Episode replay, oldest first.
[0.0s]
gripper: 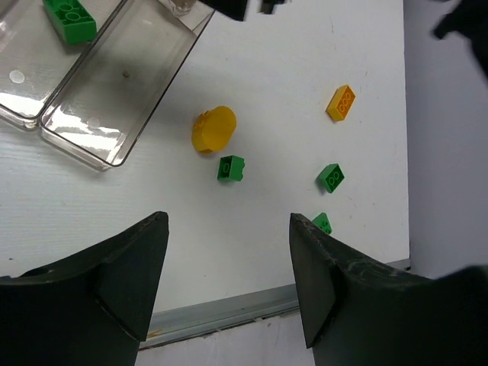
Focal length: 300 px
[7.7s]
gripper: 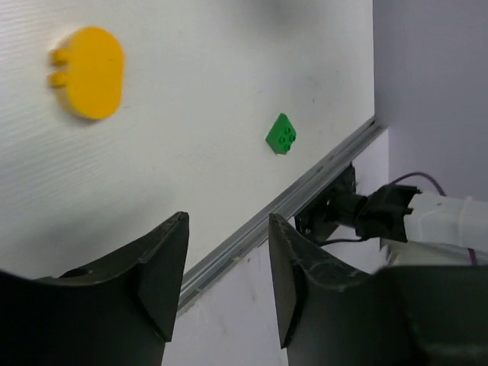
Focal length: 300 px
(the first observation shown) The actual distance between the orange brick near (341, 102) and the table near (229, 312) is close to 0.408 metres.
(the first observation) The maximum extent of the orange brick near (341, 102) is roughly 0.072 metres.
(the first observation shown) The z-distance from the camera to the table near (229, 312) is 0.423 metres.
